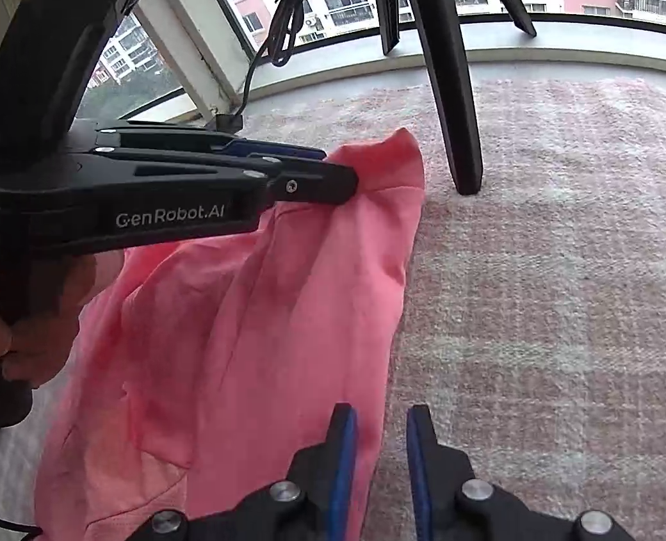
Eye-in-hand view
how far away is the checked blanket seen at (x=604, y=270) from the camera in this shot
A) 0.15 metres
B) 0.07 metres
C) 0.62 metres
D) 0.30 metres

A

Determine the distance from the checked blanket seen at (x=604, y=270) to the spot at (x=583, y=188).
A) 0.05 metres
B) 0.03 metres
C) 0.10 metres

A

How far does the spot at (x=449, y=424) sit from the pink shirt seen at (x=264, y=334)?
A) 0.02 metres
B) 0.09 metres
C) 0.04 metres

B

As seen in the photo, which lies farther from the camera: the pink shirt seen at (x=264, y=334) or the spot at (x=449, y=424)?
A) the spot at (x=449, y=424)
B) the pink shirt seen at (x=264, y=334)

B

